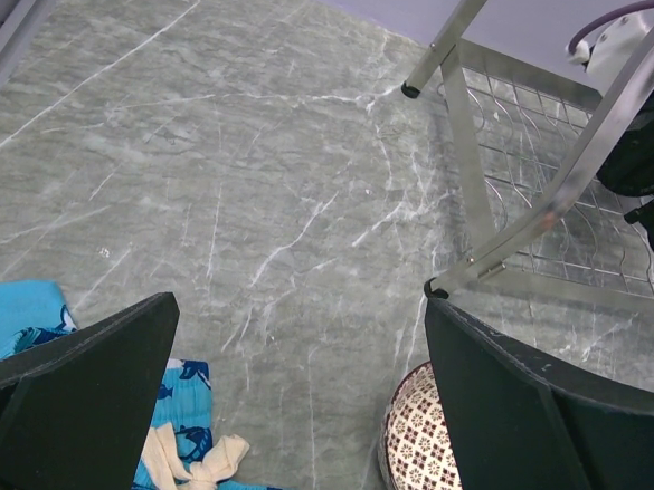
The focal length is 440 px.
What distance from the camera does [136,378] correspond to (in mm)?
116

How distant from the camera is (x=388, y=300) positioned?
1.256 feet

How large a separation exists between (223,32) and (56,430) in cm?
46.7

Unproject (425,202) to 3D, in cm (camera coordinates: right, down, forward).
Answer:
(10.1, -4.4, 45.4)

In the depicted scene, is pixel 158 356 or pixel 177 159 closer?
pixel 158 356

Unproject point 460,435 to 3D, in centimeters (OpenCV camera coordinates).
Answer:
(3.5, 5.0, 11.4)

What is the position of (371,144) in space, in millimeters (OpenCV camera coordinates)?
(47, -106, 466)

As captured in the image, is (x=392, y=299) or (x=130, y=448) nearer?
(x=130, y=448)

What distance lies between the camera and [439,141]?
1.668 ft

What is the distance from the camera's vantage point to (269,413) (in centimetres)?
30.5

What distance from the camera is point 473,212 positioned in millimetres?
385

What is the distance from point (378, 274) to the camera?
0.393 m

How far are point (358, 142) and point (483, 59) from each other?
18.1 centimetres

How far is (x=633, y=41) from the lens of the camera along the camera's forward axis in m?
0.397

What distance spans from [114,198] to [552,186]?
0.315 metres

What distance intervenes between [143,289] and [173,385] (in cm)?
7.9

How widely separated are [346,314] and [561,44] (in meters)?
0.491

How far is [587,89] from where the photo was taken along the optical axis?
528 mm

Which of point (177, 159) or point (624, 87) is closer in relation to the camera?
point (624, 87)

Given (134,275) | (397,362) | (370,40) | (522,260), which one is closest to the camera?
(134,275)

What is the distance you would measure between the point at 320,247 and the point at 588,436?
0.327 meters

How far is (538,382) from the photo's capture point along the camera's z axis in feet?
0.257

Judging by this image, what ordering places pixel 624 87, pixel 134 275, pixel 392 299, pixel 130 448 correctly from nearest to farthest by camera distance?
1. pixel 130 448
2. pixel 624 87
3. pixel 134 275
4. pixel 392 299
